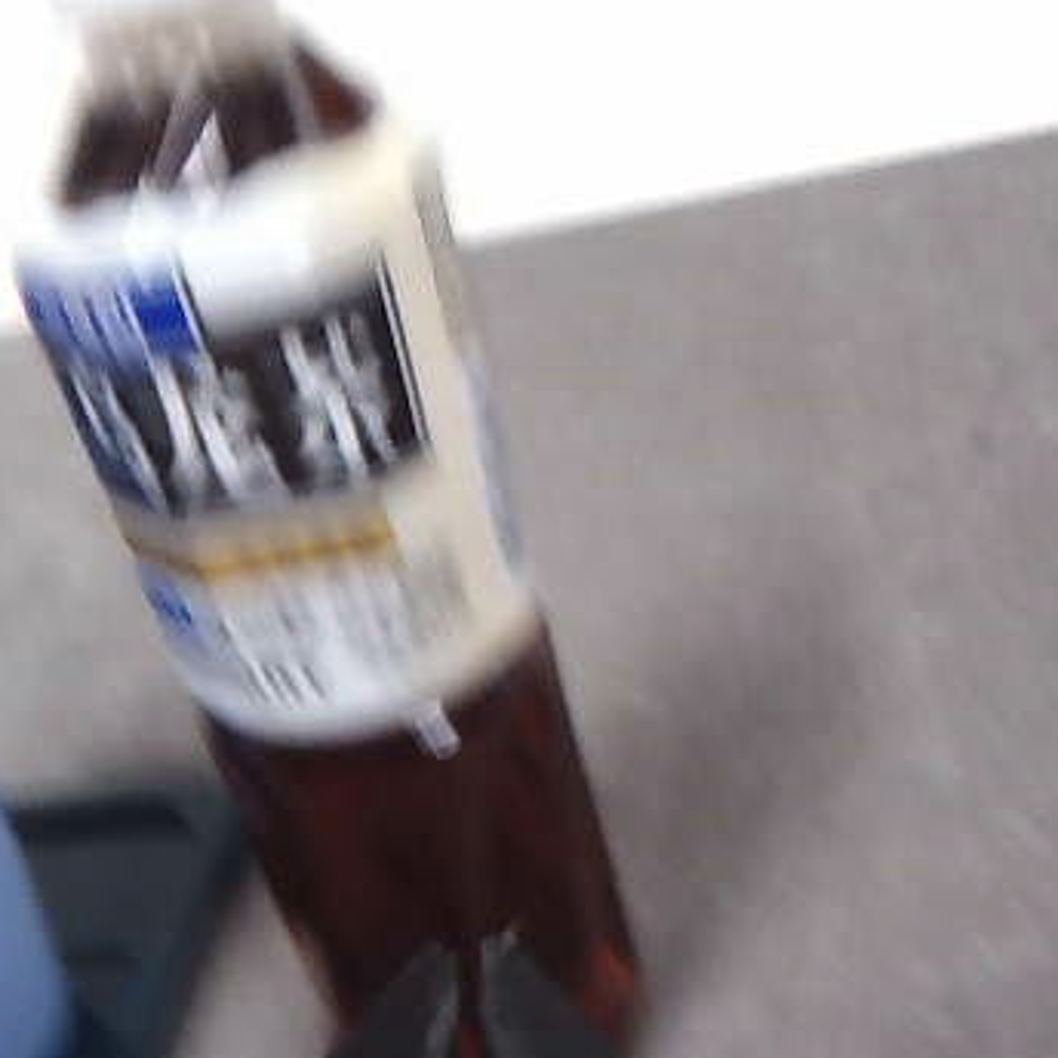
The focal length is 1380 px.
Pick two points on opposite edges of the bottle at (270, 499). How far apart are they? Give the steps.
Real span ≈ 5.8 cm
Endpoints: (124, 537), (494, 443)
Span in pixels = √((494 − 124)² + (537 − 443)²) = 382 px
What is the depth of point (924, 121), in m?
0.644
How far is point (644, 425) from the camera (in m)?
0.483
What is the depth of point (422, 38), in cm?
64.6
